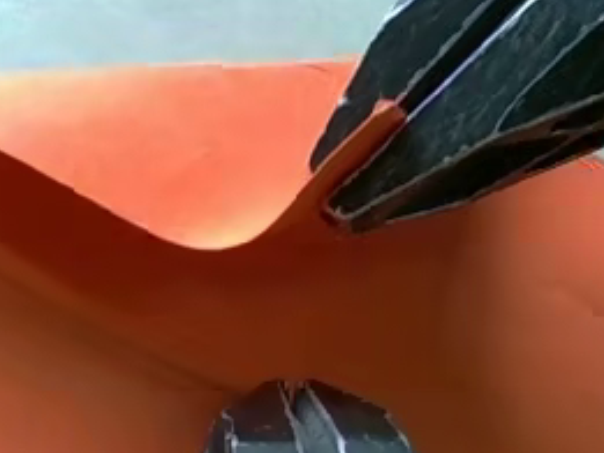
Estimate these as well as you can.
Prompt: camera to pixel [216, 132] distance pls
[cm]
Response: 12.5 cm

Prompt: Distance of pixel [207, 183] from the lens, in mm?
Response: 116 mm

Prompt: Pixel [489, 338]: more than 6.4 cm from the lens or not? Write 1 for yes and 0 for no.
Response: 1

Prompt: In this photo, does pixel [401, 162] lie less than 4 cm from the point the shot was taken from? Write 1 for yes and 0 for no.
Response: 0

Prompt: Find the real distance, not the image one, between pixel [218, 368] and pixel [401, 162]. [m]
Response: 0.030 m

